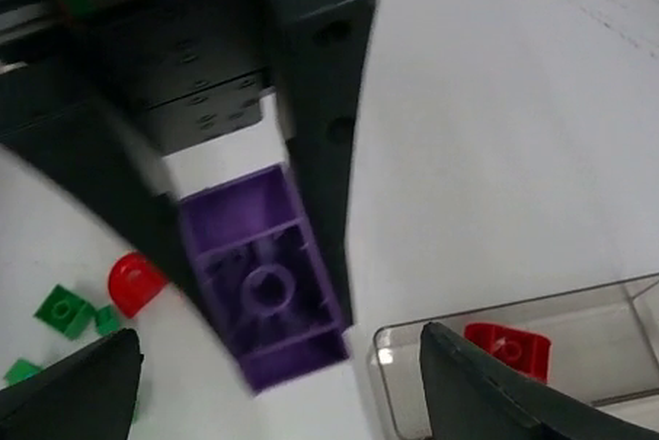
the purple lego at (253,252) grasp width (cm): 3.4
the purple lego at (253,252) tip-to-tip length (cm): 6.0
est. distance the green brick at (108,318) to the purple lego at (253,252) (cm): 31.8
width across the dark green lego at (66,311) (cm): 3.8
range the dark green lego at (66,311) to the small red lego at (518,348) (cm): 34.3
